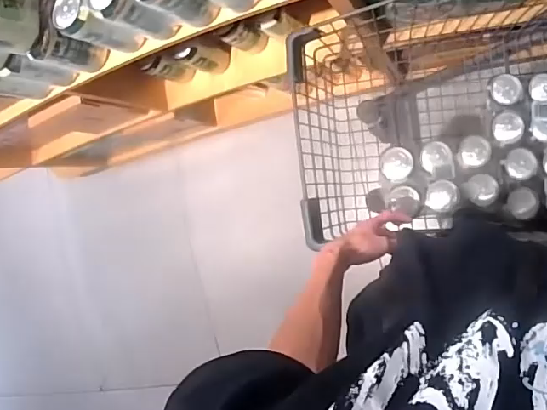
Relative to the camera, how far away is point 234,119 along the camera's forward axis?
1454 mm

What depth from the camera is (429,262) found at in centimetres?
54.6

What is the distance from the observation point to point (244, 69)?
1107mm

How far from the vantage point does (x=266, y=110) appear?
4.591 ft

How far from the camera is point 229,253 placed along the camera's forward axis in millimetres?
1424

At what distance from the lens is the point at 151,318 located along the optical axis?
1.630 m
